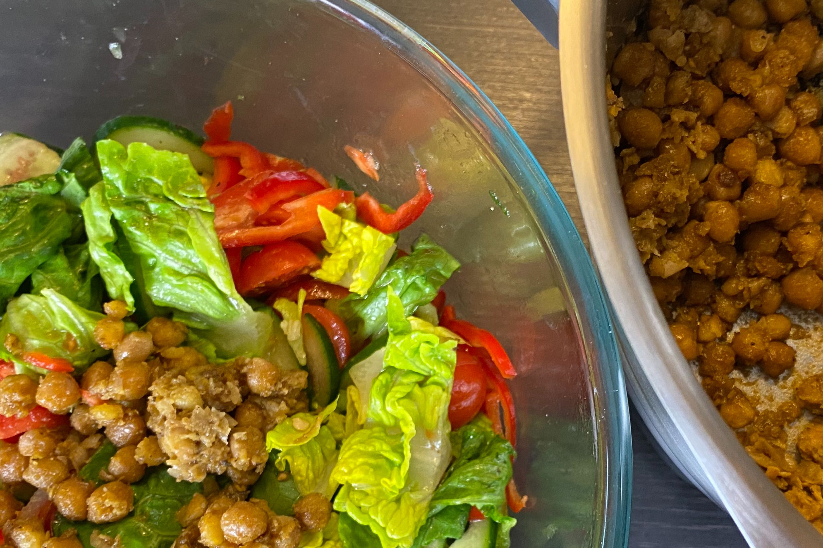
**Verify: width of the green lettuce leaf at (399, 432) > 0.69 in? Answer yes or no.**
yes

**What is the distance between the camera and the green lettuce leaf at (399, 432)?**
It's roughly 27.5 cm from the lens.

